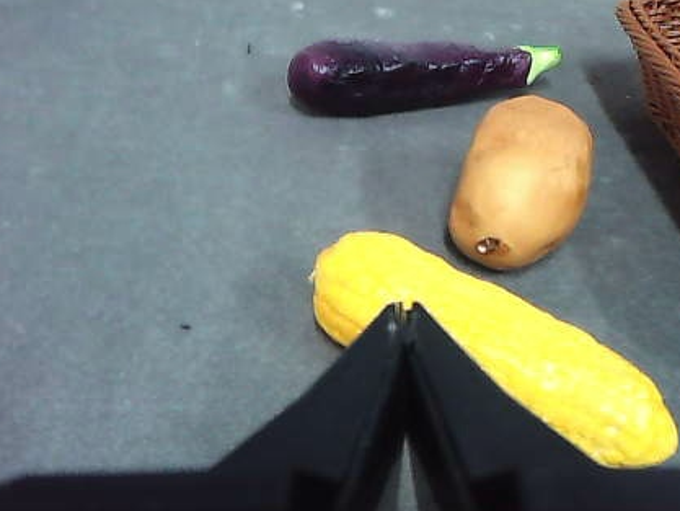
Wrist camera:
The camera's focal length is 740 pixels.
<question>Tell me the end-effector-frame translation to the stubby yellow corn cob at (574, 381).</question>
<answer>right 5.3 centimeters, down 6.7 centimeters and forward 7.7 centimeters</answer>
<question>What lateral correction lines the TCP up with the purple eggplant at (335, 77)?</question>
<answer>left 3.7 centimeters</answer>
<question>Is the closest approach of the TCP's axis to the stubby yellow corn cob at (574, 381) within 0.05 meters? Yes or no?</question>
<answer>no</answer>
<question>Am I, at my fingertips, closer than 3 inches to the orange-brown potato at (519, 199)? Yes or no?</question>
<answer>no</answer>
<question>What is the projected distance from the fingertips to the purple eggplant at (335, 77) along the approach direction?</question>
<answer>27.3 centimeters</answer>
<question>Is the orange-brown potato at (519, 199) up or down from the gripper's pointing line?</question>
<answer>down</answer>
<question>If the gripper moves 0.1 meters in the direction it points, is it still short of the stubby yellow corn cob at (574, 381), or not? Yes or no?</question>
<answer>no</answer>
